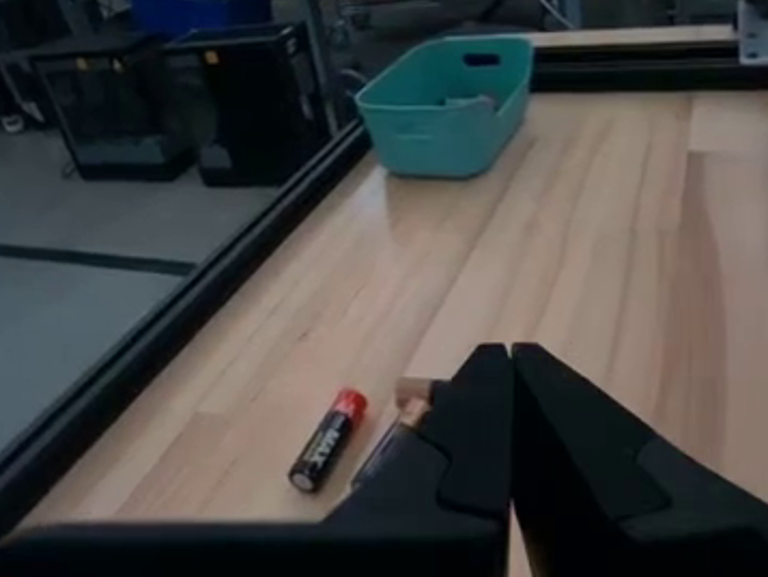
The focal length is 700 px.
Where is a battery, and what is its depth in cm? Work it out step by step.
Pixel: (313, 466)
Endpoints: (300, 487), (357, 393)
Apparent span = sqrt((357 - 300)^2 + (487 - 393)^2) = 110 px
True span: about 4.7 cm
Distance = focal length * true span / apparent span = 700 * 4.7 / 110 = 29.9 cm
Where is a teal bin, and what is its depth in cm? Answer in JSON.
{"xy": [442, 110], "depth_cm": 47.0}
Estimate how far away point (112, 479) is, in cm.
30.6
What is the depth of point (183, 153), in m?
2.767
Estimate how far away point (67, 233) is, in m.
2.451
